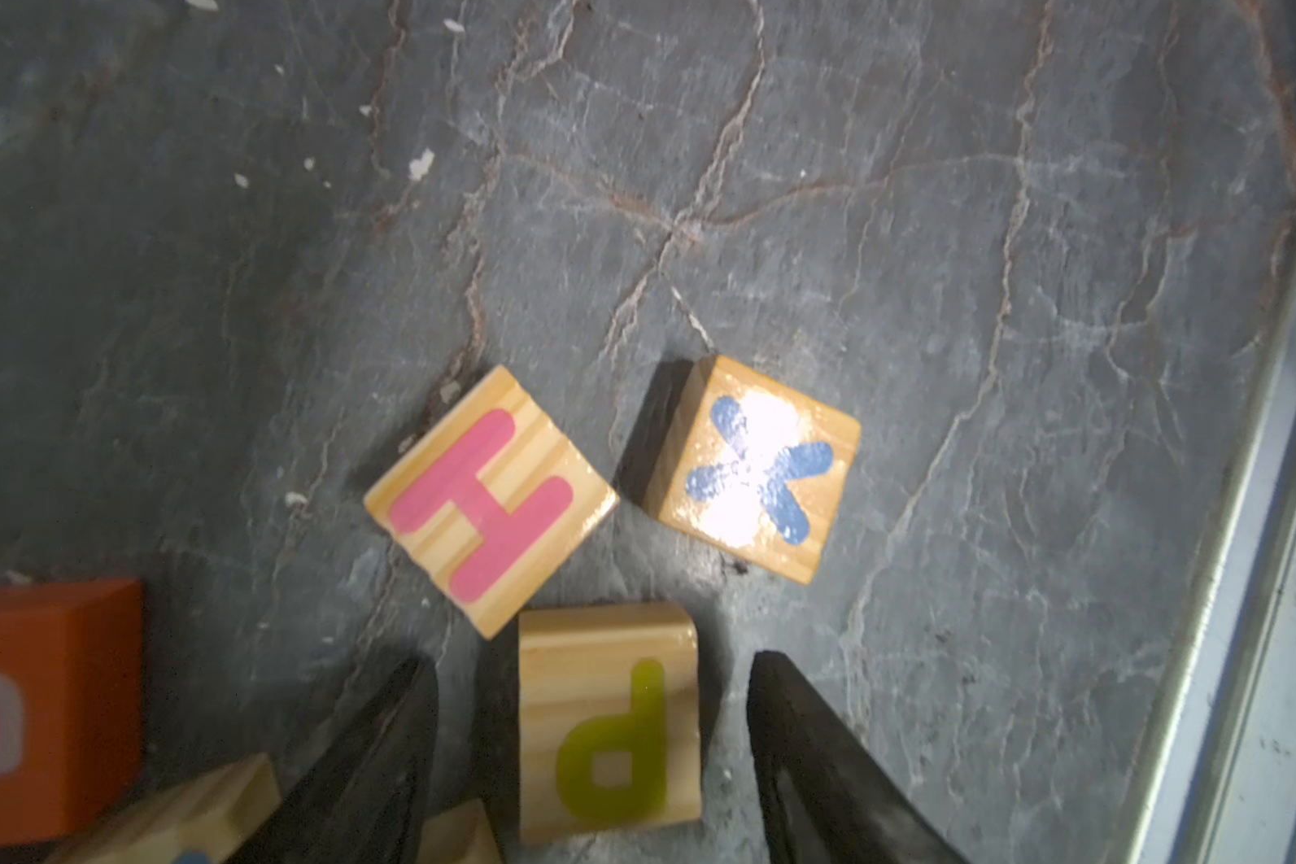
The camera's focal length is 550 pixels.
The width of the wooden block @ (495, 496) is 2.9 cm.
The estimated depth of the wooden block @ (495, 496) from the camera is 8.7 cm.
